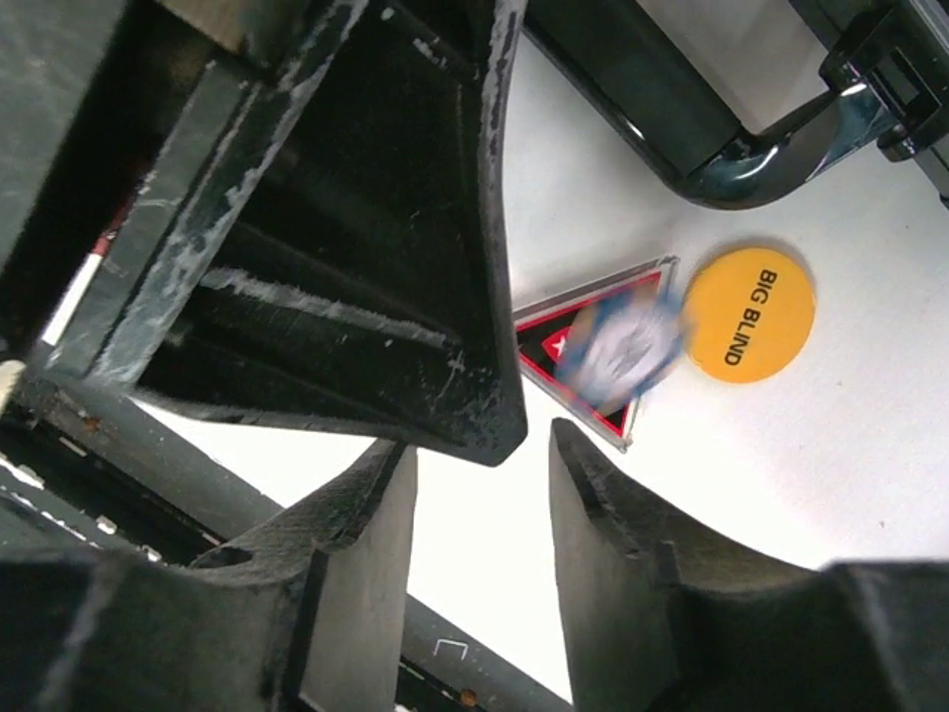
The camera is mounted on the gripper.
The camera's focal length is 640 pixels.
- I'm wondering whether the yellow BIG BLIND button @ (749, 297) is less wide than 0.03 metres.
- No
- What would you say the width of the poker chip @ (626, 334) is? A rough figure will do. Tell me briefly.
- Approximately 0.04 metres.
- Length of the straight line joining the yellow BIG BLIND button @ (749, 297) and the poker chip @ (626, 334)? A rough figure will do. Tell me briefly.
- About 0.04 metres, straight-line.
